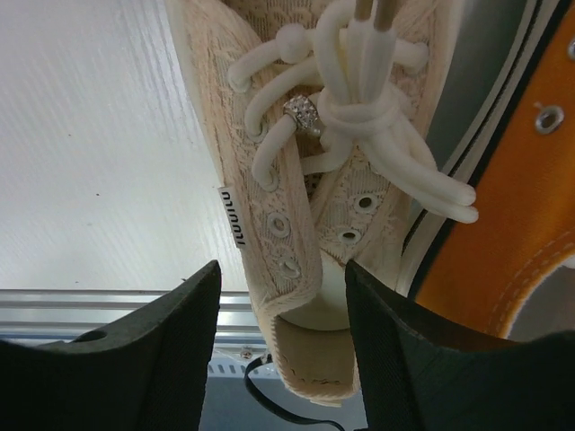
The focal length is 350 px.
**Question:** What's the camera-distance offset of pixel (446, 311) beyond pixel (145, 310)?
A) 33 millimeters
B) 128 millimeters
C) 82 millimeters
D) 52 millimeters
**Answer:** A

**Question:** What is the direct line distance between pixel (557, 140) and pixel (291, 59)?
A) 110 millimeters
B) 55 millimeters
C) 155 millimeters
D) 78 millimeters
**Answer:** D

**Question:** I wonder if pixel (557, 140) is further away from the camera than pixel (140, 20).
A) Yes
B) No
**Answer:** B

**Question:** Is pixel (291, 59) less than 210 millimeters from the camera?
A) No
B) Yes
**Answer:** B

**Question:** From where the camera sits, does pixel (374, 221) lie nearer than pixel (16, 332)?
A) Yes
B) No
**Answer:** A

